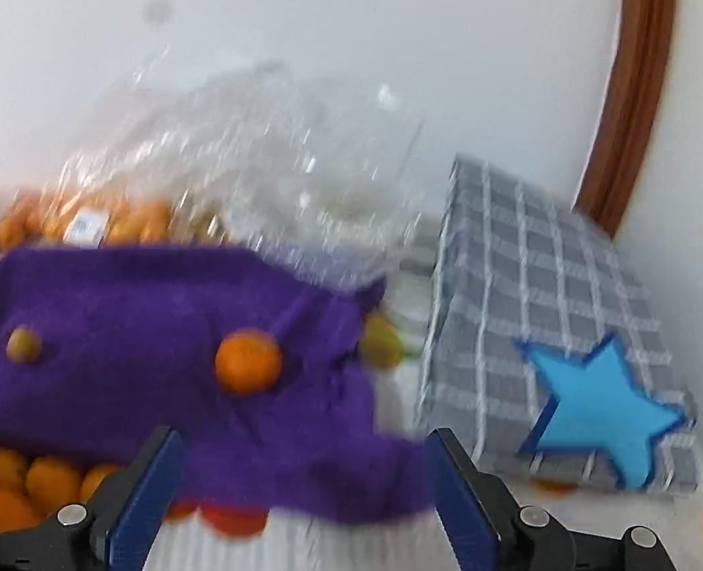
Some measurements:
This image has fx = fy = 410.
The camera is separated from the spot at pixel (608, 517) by 0.197 metres.
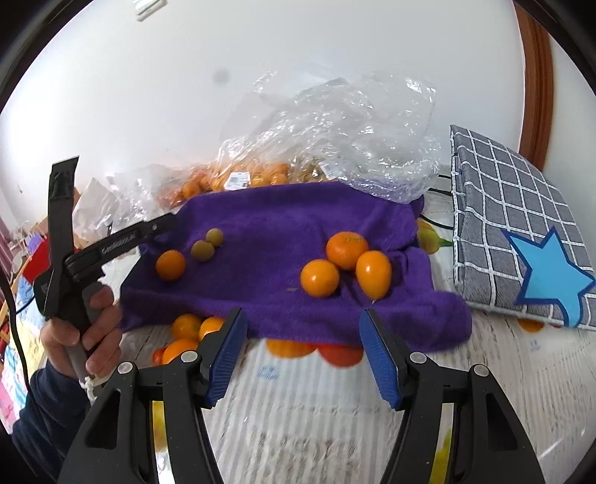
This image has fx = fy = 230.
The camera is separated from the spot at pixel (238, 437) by 0.125 metres.
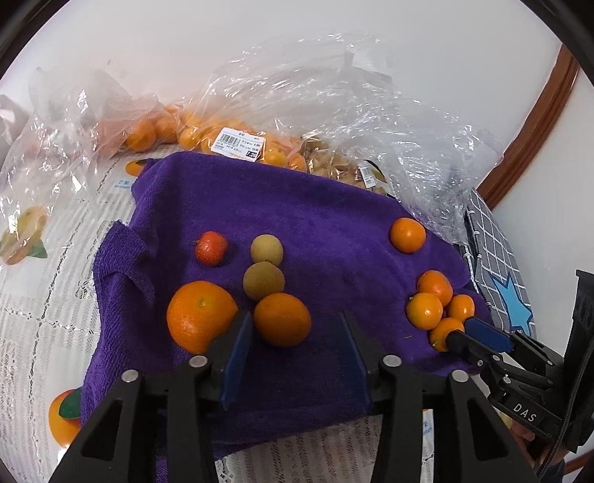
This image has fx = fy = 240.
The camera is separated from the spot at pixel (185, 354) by 0.110 metres.
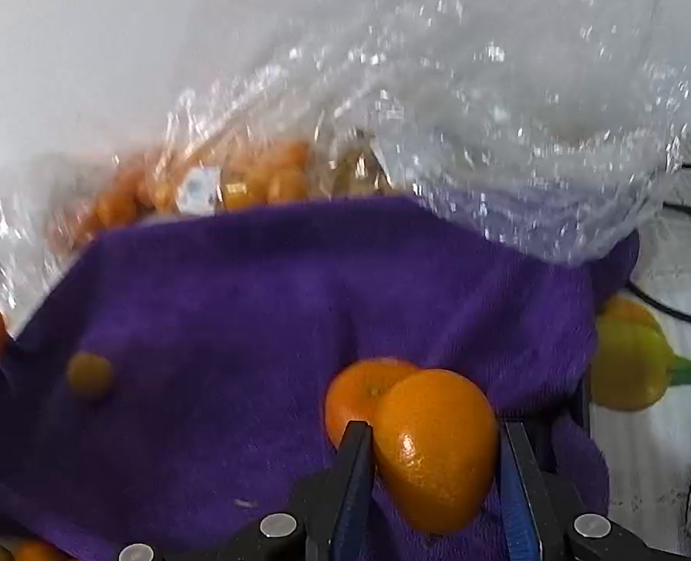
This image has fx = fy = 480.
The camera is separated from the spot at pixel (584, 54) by 0.181 metres.
